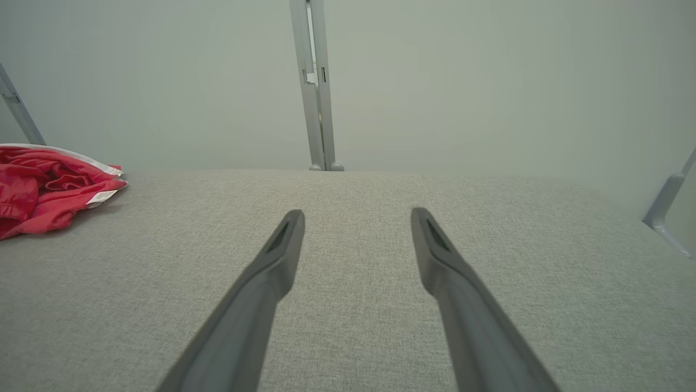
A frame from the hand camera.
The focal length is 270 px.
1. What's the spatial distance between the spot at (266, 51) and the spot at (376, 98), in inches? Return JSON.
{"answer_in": 11.8}
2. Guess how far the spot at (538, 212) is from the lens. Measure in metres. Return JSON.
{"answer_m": 0.330}
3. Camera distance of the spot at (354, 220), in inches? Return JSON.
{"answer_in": 12.7}
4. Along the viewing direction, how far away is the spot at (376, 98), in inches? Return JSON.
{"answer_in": 27.3}
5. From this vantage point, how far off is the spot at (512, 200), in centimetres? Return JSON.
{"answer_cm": 35.5}
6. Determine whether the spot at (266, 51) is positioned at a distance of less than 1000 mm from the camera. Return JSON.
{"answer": true}
